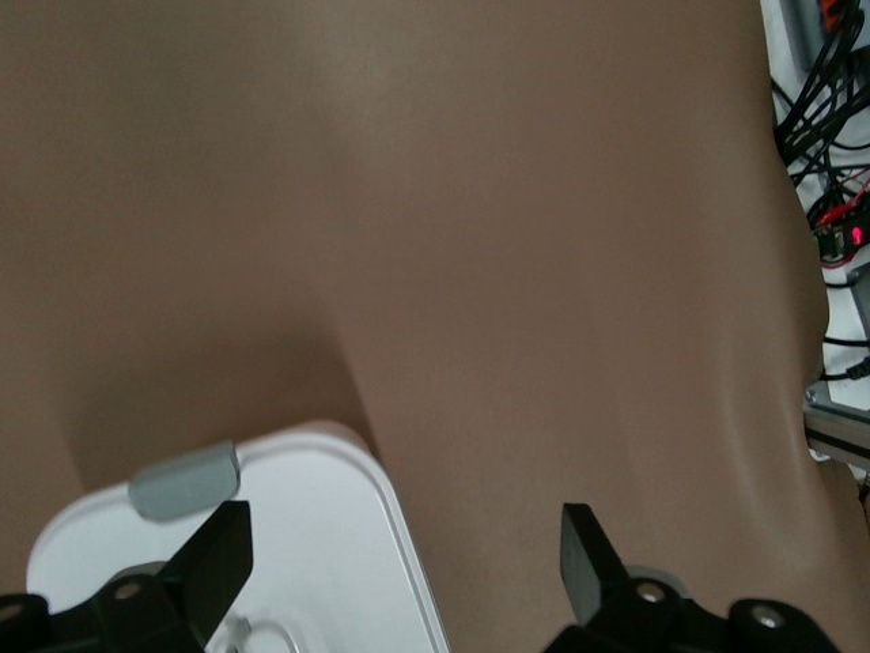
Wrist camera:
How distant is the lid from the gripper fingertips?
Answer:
208mm
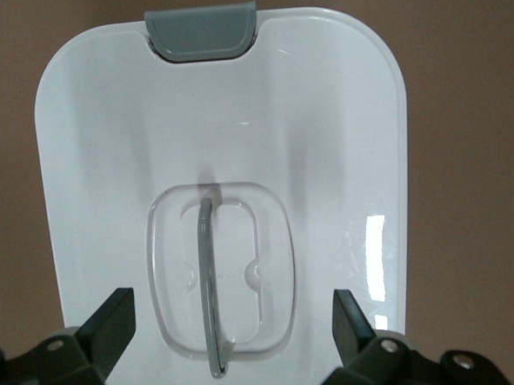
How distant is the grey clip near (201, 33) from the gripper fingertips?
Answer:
150mm
